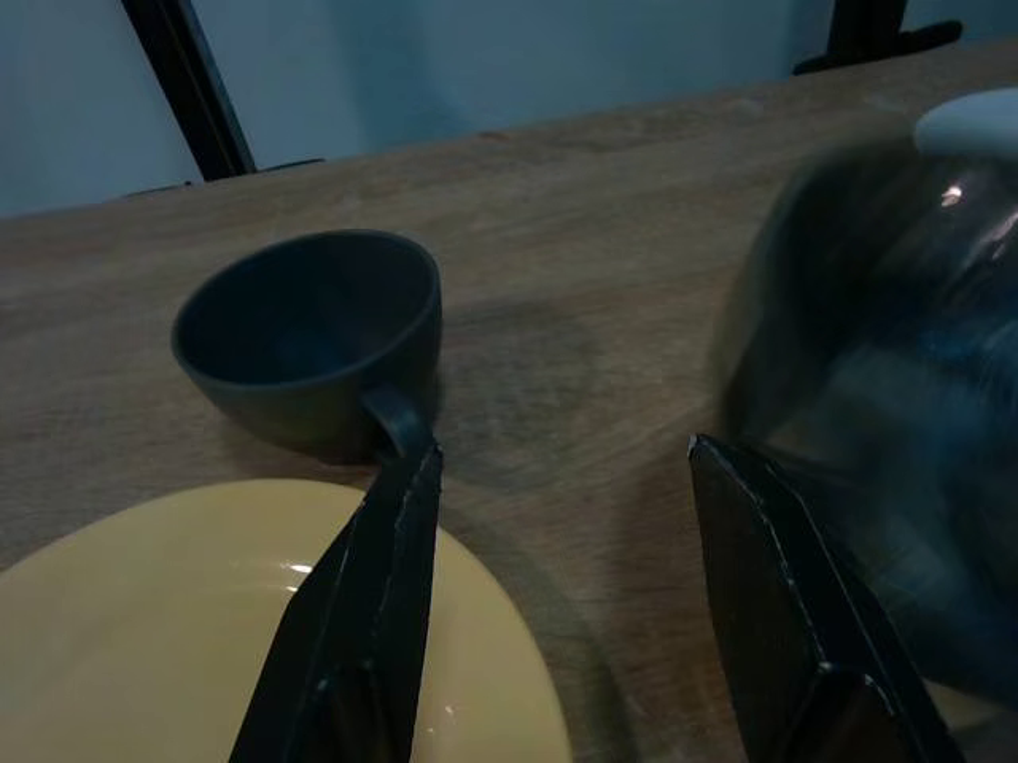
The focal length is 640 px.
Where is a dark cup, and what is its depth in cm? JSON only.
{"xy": [312, 340], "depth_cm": 26.8}
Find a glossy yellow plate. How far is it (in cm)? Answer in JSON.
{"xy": [139, 620], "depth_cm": 19.2}
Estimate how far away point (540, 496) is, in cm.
22.1
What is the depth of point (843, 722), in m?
0.063
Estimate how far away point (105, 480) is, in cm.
24.8
